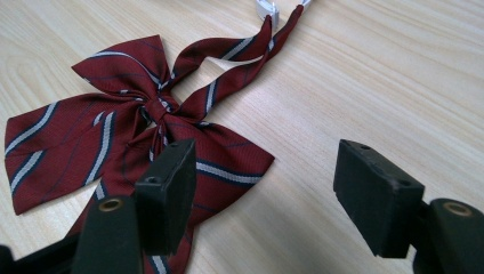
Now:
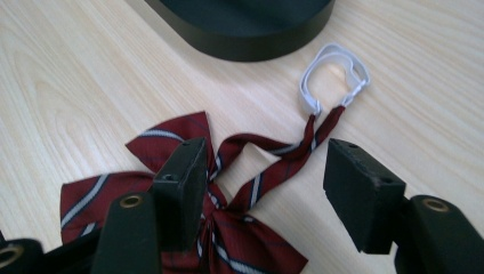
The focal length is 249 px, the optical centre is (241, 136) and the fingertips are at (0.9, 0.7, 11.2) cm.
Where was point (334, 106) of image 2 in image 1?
[292, 10]
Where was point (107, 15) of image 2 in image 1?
out of view
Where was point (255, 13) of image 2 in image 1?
out of view
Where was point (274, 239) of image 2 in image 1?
[234, 139]
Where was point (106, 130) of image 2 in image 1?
[59, 67]
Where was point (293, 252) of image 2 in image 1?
[257, 150]
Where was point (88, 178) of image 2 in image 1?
[37, 109]
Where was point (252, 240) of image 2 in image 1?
[208, 139]
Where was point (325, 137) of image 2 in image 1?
[286, 38]
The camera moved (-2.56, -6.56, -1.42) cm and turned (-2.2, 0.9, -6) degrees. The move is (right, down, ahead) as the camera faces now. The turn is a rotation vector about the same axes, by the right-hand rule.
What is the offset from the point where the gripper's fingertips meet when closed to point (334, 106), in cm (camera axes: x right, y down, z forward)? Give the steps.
Same point in image 1: (292, 10)
Lens distortion: small
Without the rotation = (292, 10) rotated by (2.2, -0.9, 6) degrees = (303, 4)
Disparity in y = 4 − 106 = -102 px
Pixels from centre = 4 − 136 = -132 px
Depth = (focal length × move down − pixels from centre × move ahead) / disparity = (249 × (-6.56) − (-132) × (-1.42)) / (-102) = (-1633.44 − 187.44) / (-102) = -1820.88 / (-102) = 17.9 cm
Right of the camera = (x − centre x) × depth / focal length = (334 − 241) × 17.9 / 249 = 6.7 cm
Down from the camera = (y − centre y) × depth / focal length = (106 − 136) × 17.9 / 249 = -2.2 cm
Offset = (right, down, depth) − fingertips = (6.7, -2.2, 17.9) − (0.9, 0.7, 11.2) = (5.8, -2.9, 6.7) cm
Is that point where the fingertips would close? no
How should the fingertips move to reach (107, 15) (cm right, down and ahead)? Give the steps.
Same point in image 1: out of view, so can't triangulate
Depth ≈ 23.0 cm
Right of the camera ≈ -12.5 cm
Down from the camera ≈ -11.3 cm
Offset = (right, down, depth) − fingertips = (-12.5, -11.3, 23.0) − (0.9, 0.7, 11.2) = (-13.4, -12.0, 11.8) cm
Is that point where the fingertips would close? no
